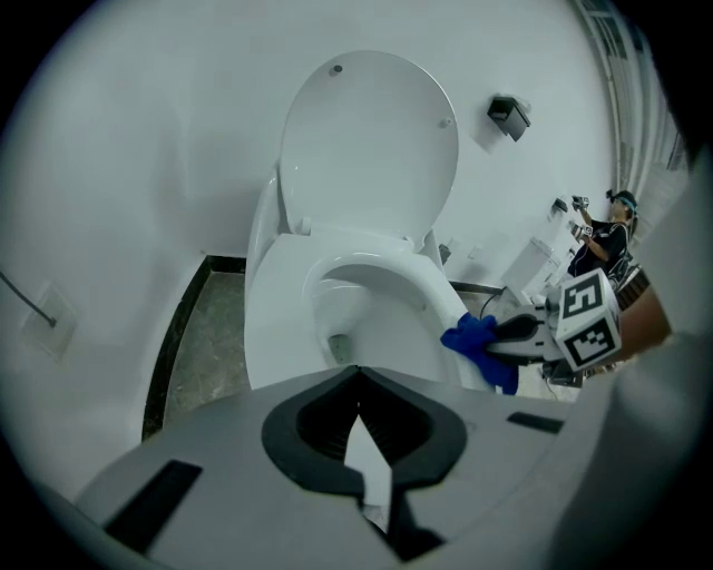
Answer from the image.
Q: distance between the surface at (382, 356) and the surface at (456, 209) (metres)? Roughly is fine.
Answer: Approximately 0.75 metres.
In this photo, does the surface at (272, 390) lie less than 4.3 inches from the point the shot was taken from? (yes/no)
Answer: yes
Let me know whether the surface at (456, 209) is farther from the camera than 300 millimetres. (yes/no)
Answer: yes
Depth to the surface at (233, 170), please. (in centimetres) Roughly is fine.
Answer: Depth: 42 centimetres.
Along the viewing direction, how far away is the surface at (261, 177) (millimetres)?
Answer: 459 millimetres from the camera.
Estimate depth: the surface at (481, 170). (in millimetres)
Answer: It's 578 millimetres away.
